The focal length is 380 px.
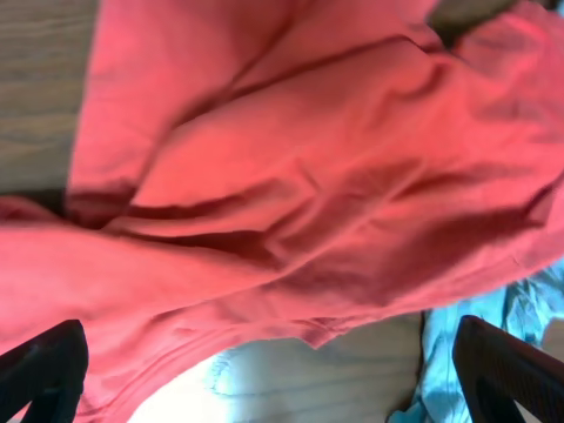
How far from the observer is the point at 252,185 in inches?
11.71

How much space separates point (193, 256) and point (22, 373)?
219 mm

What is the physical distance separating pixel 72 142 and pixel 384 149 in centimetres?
23.7

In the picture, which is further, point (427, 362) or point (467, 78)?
point (427, 362)

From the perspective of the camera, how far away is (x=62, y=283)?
27.7cm

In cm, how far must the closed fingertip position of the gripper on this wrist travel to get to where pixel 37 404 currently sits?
5.2

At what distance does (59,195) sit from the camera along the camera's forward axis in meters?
0.274

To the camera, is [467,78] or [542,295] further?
[542,295]

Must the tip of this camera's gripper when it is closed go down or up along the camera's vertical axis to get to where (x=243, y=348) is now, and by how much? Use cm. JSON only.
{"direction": "down", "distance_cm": 7.8}

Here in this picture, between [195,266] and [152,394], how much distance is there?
112 millimetres

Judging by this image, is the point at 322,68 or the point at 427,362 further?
the point at 427,362

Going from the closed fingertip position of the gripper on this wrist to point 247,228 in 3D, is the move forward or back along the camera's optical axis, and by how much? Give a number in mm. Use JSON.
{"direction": "forward", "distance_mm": 206}

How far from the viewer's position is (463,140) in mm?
307

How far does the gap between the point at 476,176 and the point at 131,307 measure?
11.52 inches

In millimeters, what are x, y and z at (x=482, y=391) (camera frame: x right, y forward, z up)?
(45, 86, -40)

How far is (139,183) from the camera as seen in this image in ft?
0.933

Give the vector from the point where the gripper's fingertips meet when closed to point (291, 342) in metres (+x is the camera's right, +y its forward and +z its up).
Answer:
(0.012, 0.224, -0.075)

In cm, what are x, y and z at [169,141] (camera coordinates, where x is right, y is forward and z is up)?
(-8.3, 27.8, 5.2)

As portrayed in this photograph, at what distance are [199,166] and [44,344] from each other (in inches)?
8.51

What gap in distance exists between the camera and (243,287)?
30.0 cm

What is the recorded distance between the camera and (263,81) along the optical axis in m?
0.290

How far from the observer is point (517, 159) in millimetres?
314

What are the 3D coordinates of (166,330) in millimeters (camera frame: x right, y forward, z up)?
(-91, 297, -94)

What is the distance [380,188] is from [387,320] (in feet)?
0.375

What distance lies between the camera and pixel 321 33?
0.295m
